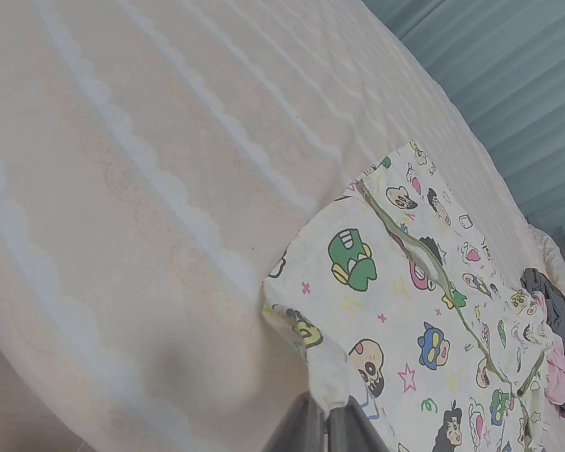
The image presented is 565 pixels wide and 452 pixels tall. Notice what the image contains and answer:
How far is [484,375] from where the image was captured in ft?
0.736

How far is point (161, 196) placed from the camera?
0.143m

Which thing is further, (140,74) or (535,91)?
(535,91)

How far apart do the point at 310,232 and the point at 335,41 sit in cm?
44.5

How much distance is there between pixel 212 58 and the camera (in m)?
0.226

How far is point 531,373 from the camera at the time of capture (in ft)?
0.950

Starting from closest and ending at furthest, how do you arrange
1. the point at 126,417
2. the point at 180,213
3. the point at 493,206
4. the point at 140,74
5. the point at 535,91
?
the point at 126,417 < the point at 180,213 < the point at 140,74 < the point at 493,206 < the point at 535,91

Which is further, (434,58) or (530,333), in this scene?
(434,58)

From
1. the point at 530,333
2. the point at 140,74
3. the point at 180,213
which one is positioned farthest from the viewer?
the point at 530,333

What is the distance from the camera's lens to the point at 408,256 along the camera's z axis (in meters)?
0.220

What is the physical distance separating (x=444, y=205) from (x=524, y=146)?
1.388 metres

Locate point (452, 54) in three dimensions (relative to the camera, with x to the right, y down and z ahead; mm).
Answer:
(856, -946, 1101)

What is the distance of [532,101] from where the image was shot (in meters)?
0.960

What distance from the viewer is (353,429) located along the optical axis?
5.9 centimetres

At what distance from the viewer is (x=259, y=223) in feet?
0.554

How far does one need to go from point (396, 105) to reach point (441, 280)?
36.3cm

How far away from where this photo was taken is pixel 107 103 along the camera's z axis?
0.150 metres

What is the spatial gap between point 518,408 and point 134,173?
53.0 centimetres

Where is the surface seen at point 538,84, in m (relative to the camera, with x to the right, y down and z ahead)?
(1.272, -0.799, 0.901)

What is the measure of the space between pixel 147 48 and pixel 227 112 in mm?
93

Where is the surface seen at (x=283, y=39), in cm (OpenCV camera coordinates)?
(-0.7, -25.3, 32.4)

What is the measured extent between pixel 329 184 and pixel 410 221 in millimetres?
92
